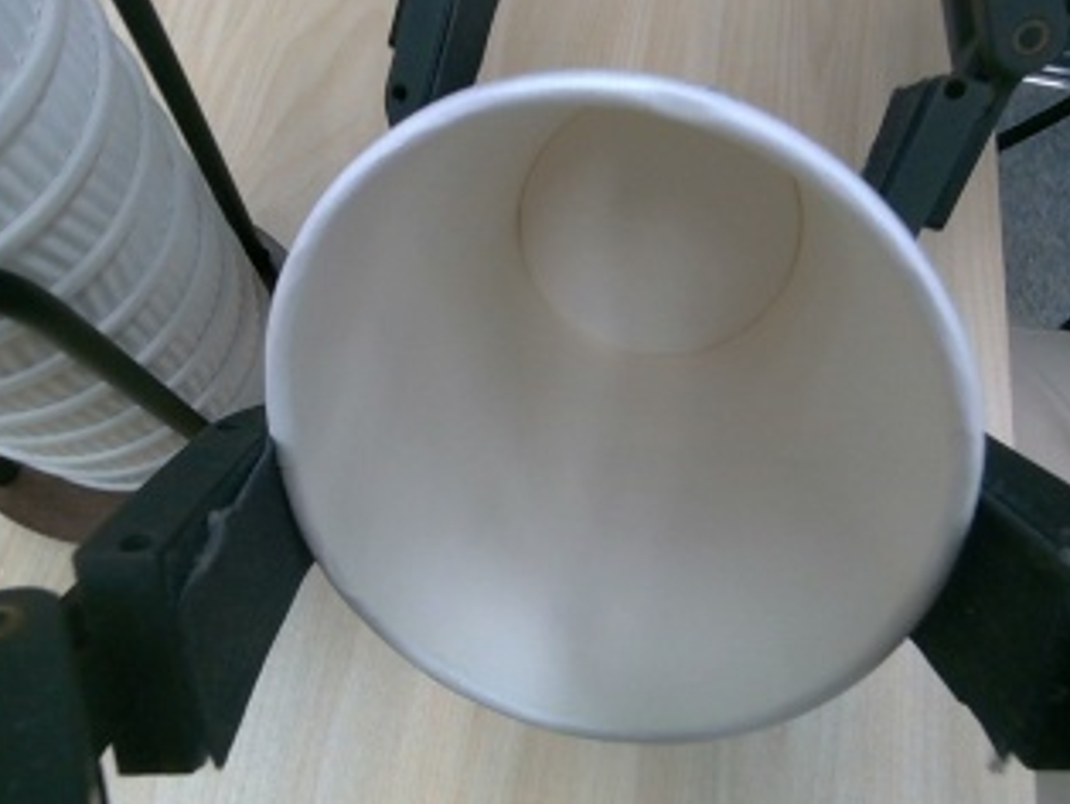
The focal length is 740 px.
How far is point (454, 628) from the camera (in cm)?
9.2
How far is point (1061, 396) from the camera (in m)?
0.315
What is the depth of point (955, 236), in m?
0.263
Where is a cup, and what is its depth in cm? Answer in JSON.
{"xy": [621, 396], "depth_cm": 13.4}
